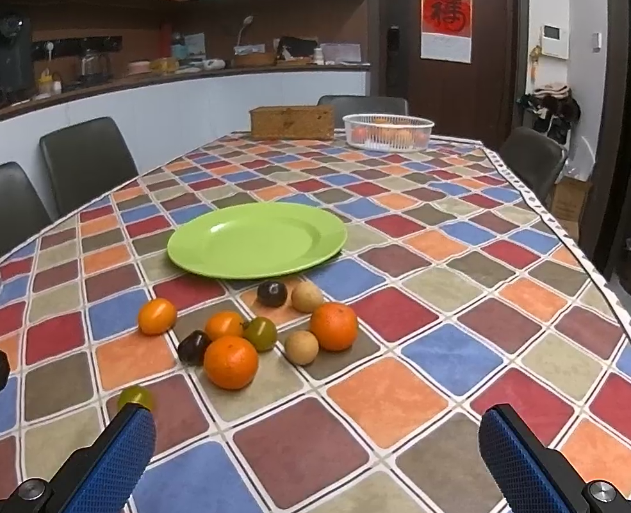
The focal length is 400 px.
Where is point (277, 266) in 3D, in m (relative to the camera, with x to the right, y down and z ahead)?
(-0.040, 0.010, 0.413)

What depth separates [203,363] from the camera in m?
0.302

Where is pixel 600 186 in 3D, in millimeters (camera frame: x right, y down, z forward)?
(1472, -393, 1643)

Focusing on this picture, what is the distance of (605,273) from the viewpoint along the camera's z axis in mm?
1758

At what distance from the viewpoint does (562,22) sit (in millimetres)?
1786

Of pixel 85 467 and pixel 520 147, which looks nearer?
pixel 85 467

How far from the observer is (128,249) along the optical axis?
50.1 cm

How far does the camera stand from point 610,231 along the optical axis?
1.695 metres

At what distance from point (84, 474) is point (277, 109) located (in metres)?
1.219

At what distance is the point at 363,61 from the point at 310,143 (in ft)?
4.567

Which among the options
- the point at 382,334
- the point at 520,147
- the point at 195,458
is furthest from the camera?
the point at 520,147

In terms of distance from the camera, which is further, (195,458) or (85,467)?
(195,458)

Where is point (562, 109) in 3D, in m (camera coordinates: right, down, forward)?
(1.374, -0.857, 1.801)

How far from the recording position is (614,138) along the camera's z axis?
1.500 metres

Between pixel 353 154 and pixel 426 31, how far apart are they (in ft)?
5.994

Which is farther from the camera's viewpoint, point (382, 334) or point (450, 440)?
point (382, 334)

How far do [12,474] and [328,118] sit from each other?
1.144m

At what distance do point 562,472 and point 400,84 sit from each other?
2.661 metres

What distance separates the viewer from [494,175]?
852 millimetres

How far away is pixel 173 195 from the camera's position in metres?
0.711

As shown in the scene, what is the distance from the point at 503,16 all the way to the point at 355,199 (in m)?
2.333

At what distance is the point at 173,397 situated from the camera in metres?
0.268

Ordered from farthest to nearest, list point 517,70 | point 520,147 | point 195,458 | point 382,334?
point 517,70, point 520,147, point 382,334, point 195,458
